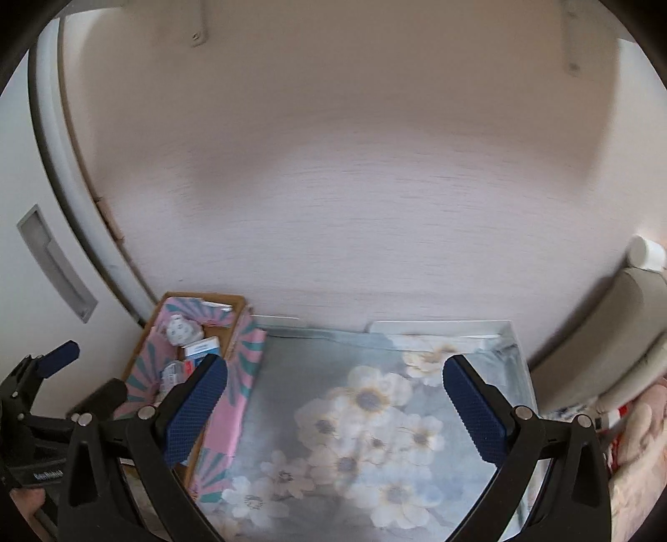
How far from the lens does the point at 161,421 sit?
56 millimetres

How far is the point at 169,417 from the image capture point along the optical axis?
59mm

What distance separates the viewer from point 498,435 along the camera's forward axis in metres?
0.06

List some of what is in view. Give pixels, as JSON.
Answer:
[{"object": "floral tray", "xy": [358, 417]}]

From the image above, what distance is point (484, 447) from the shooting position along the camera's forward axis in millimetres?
62
